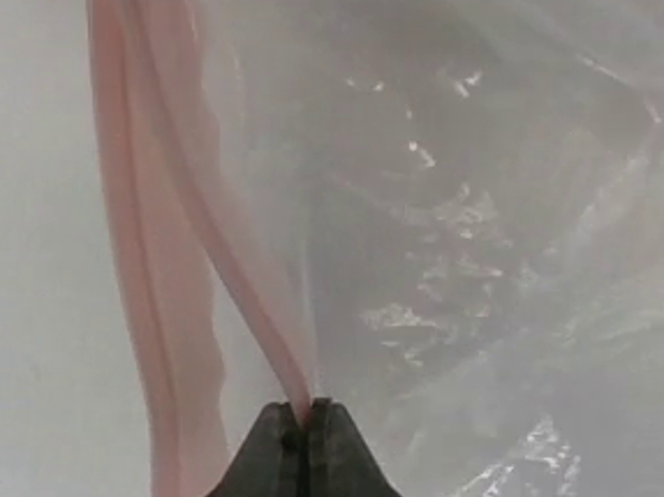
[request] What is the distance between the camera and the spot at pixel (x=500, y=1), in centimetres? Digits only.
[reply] 21.0
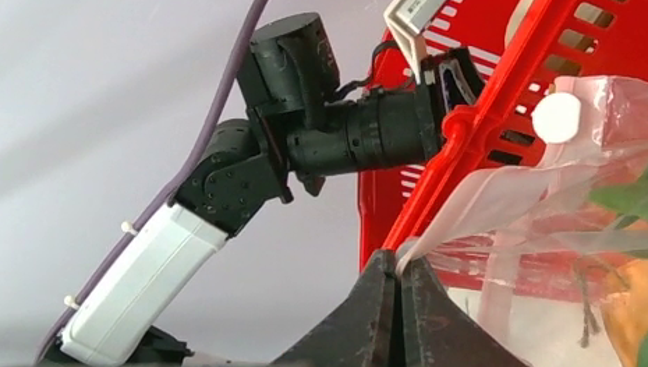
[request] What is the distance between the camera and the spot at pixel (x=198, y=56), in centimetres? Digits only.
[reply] 84.6
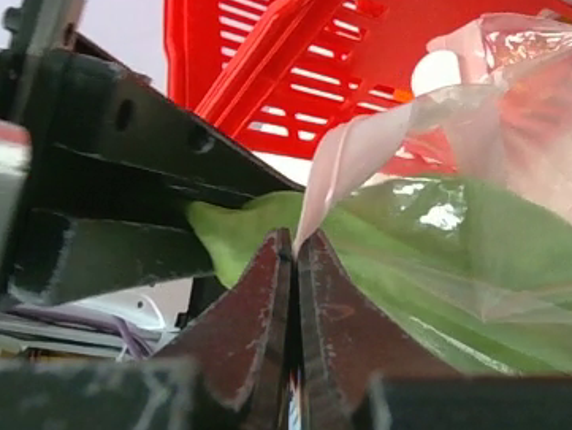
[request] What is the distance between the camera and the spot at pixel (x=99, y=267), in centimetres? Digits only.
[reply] 16.6
